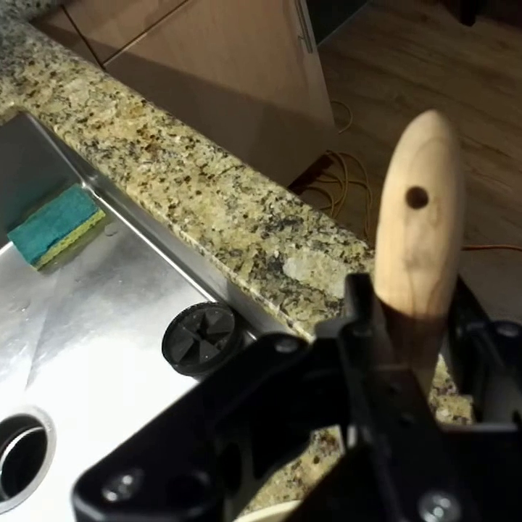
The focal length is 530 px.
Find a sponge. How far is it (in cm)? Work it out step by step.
Position in the image: (56, 223)
Edge pixels: (20, 254), (93, 198)
Apparent size = √((93 − 20)² + (254 − 198)²) = 92 px
Real size ≈ 11.3 cm
Distance = focal length × real size / apparent size = 530 × 11.3 / 92 = 65.1 cm
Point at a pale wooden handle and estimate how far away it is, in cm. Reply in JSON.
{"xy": [421, 233], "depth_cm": 13.7}
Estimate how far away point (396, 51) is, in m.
1.787
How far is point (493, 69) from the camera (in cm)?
163.2
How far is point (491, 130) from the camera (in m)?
1.512
